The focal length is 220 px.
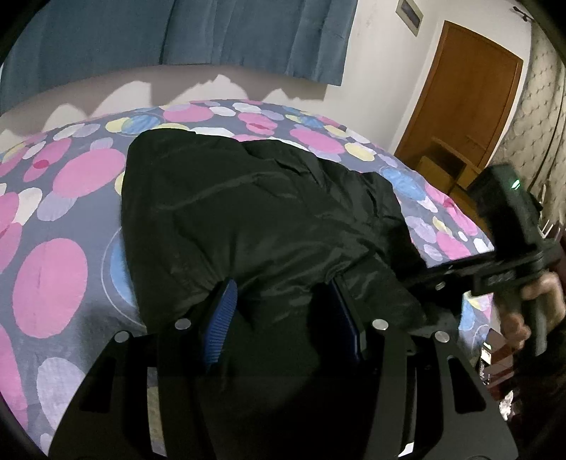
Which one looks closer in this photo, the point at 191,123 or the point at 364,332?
the point at 364,332

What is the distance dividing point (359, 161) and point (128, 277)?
53.8 centimetres

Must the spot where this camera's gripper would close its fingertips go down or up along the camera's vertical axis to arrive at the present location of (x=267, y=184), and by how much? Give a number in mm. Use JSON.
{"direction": "up", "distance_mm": 73}

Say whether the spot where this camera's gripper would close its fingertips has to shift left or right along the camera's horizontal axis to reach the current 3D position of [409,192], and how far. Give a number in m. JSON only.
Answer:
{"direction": "right", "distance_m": 0.321}

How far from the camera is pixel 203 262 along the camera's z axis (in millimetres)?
127

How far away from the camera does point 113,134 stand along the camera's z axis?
0.337 m

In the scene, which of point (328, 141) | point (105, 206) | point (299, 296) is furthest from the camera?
point (328, 141)

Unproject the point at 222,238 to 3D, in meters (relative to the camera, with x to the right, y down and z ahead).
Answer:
(-0.039, 0.005, 0.137)

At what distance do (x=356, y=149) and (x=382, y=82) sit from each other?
3.873 feet

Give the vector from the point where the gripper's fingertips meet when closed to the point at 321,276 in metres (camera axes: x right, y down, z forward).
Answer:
(0.024, -0.007, 0.002)

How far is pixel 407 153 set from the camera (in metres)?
1.795

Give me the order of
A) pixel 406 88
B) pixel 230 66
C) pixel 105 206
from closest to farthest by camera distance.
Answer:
pixel 105 206
pixel 230 66
pixel 406 88

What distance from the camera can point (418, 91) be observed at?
150.9cm

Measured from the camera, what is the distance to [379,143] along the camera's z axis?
66.70 inches

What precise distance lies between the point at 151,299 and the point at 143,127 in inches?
18.21

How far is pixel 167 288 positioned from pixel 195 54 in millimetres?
706

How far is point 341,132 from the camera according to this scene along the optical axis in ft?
2.278

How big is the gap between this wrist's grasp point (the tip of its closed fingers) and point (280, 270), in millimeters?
11

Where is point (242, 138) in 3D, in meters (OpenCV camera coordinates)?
(-0.086, -0.199, 0.434)

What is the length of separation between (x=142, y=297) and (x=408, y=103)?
91.30 inches

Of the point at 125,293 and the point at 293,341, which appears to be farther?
the point at 125,293

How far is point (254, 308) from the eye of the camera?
4.58 inches

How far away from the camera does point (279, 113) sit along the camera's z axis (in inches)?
26.76

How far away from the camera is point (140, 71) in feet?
1.507

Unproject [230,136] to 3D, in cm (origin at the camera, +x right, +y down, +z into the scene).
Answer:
(-11.2, -20.4, 43.0)

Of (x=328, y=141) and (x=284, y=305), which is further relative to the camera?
(x=328, y=141)

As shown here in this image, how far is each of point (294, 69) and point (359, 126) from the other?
0.844 meters
